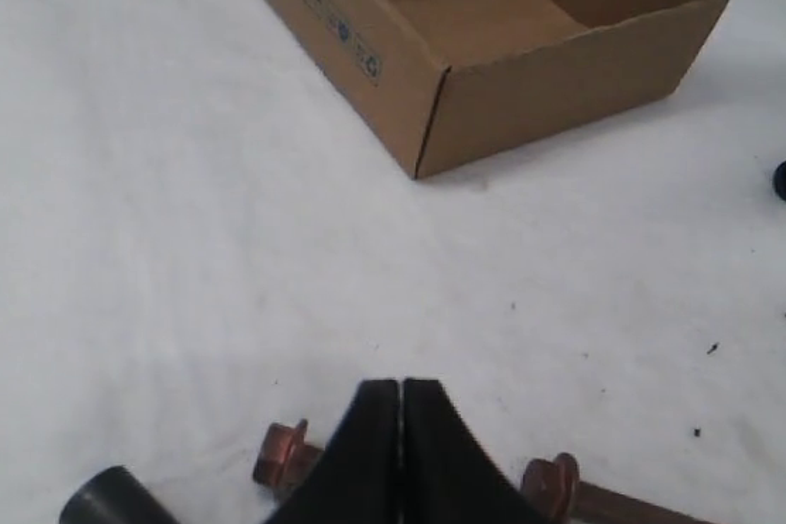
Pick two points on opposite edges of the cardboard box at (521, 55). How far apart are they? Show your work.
Physical span ≈ 16.6 cm
Opposite edges: (310, 55), (696, 55)
Span in the image = 696 − 310 = 386 px
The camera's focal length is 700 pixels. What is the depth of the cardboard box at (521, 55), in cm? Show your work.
Depth = focal length × physical span ÷ span in the image = 700 × 16.6 ÷ 386 = 30.1 cm
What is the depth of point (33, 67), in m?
0.259
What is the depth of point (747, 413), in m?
0.216
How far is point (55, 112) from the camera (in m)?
0.247
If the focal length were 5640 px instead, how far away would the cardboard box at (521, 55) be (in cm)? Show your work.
Depth = focal length × physical span ÷ span in the image = 5640 × 16.6 ÷ 386 = 242.5 cm
